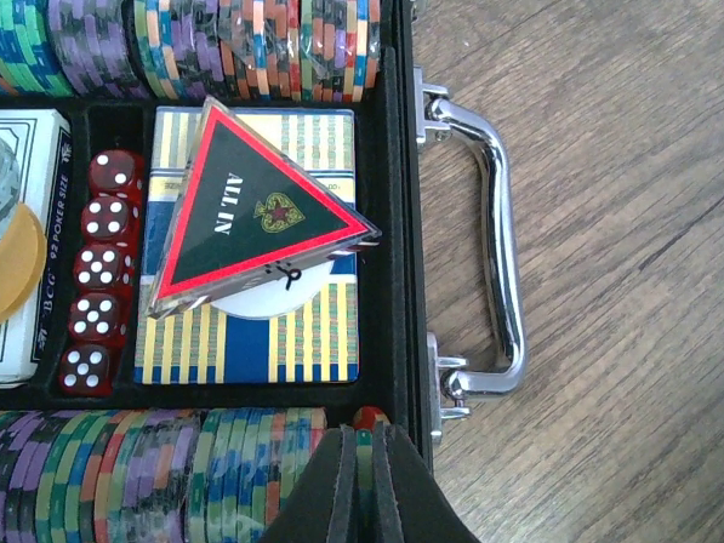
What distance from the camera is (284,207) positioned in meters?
0.137

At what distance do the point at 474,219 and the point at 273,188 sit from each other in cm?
8.3

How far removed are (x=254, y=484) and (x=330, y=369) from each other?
39 millimetres

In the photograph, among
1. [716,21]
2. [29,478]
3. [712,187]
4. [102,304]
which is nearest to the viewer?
[29,478]

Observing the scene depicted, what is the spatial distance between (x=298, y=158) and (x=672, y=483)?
0.557 feet

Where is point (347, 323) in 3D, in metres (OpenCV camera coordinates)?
(-0.004, 0.016, 0.144)

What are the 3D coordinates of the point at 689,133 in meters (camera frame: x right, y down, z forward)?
(0.138, -0.058, 0.199)

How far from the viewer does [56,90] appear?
0.529 feet

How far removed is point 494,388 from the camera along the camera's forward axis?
149mm

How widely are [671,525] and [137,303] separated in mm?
194

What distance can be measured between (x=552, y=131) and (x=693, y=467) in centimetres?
13.6

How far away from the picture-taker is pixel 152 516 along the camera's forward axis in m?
0.111

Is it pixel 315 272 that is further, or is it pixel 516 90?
pixel 516 90

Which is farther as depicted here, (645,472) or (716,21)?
(716,21)

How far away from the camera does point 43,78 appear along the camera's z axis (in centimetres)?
15.7

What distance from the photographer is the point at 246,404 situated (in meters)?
0.139

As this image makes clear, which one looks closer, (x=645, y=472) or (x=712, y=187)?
(x=645, y=472)

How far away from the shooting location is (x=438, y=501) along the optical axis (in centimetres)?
6.2

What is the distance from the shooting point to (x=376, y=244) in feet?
0.474

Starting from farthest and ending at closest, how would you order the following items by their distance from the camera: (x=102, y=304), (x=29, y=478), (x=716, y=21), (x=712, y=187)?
1. (x=716, y=21)
2. (x=712, y=187)
3. (x=102, y=304)
4. (x=29, y=478)

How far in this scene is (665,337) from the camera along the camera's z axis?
0.175 metres

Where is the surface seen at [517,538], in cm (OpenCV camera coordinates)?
(5.2, 8.9, 15.5)

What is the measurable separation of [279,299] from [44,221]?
81mm
